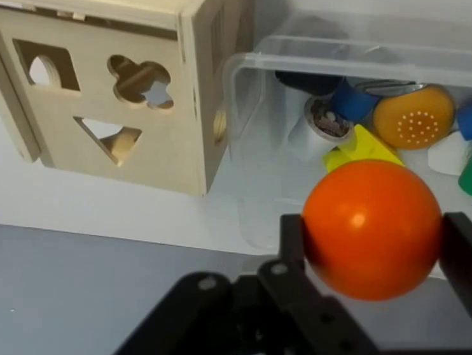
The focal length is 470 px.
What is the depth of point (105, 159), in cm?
34.2
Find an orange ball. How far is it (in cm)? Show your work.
Pixel: (371, 213)
Endpoints: (371, 159), (371, 299)
Apparent span = 299 - 159 = 140 px
True span ≈ 4.8 cm
Distance = focal length · true span / apparent span = 470 · 4.8 / 140 = 16.1 cm
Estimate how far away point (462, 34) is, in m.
0.362
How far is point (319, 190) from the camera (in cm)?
16.3
